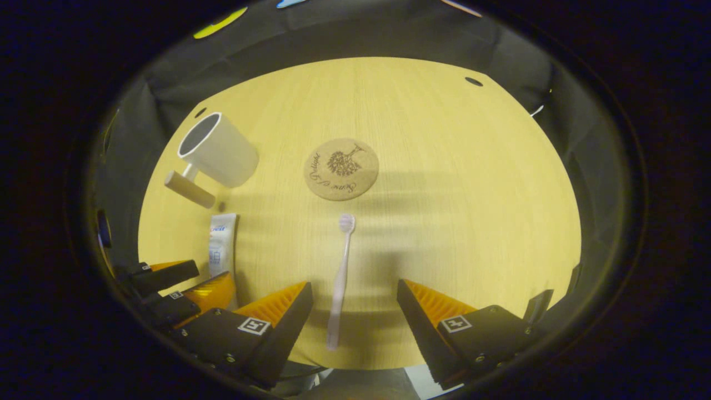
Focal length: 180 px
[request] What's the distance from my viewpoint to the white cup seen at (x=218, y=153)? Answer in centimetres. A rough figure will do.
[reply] That's 16 cm.
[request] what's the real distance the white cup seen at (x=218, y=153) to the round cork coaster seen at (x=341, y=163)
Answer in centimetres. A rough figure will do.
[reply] Close to 15 cm.
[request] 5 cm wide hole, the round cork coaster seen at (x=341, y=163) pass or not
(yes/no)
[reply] no
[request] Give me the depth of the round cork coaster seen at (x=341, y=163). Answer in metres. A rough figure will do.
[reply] Close to 0.22 m.
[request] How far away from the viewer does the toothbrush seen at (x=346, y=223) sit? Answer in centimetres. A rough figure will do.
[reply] I'd say 20 cm.
